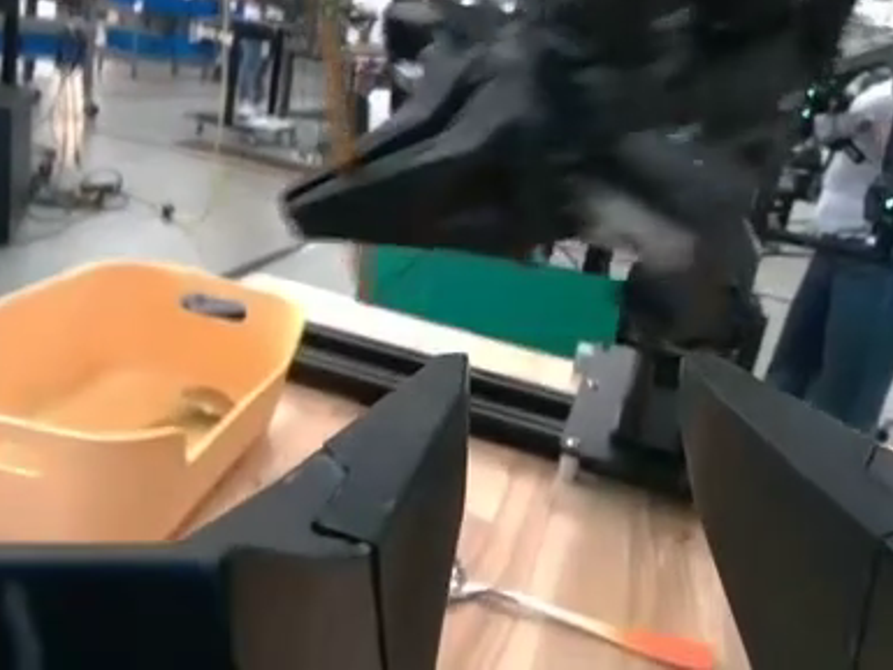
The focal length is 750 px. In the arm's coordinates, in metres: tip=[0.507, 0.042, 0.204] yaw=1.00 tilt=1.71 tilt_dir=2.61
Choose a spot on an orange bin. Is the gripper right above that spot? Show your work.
Orange bin: at (70, 392)
Where the gripper would land: below the picture
Error right in the picture ≈ -0.249 m
Error up in the picture ≈ 0.320 m
Picture right, in the arm's axes = (cos(yaw), sin(yaw)) = (cos(1.00), sin(1.00)) = (0.540, 0.841)
Picture up, in the arm's axes = (-sin(yaw), cos(yaw)) = (-0.841, 0.540)
Move = error right * picture right + error up * picture up = -0.249 * (0.540, 0.841) + 0.320 * (-0.841, 0.540) = (-0.404, -0.037) m
Goal = tip + move = (0.507, 0.042) + (-0.404, -0.037) = (0.103, 0.005) m
Length of the move = sqrt((-0.404)^2 + (-0.037)^2) = 0.406 m
Lined up (within 0.02 m)? 0.406 >= 0.02, so no
